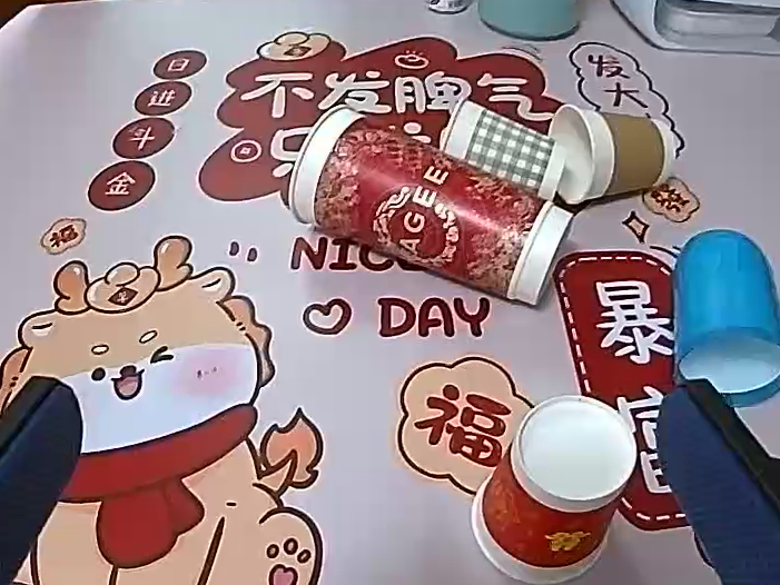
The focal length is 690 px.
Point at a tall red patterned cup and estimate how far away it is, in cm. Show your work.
Pixel: (393, 192)
Edge pixels: (298, 155), (555, 255)
Span in pixels = √((555 − 298)² + (255 − 155)²) = 276 px
True span ≈ 17.1 cm
Depth = focal length × true span ÷ span in pixels = 690 × 17.1 ÷ 276 = 42.8 cm
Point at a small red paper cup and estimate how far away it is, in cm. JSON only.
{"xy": [541, 514], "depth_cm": 25.6}
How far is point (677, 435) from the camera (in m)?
0.105
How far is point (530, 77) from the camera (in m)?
0.662
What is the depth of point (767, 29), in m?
0.699
